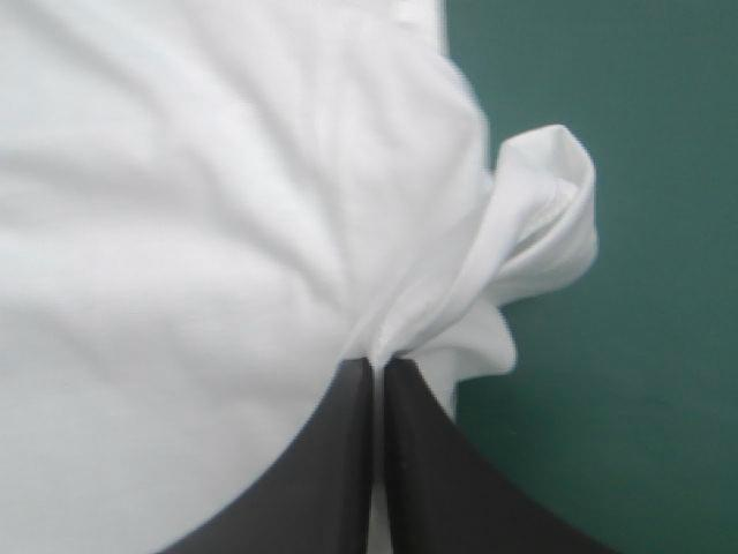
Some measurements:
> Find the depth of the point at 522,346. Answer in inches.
Approximately 7.9 inches.
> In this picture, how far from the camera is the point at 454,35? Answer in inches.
Estimated at 8.5 inches.
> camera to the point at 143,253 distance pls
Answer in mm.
Looks like 215 millimetres.
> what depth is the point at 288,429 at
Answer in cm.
Depth: 20.1 centimetres.
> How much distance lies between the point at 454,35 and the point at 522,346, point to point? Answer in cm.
Best guess: 11.8 centimetres.
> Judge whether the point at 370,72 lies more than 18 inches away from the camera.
No.
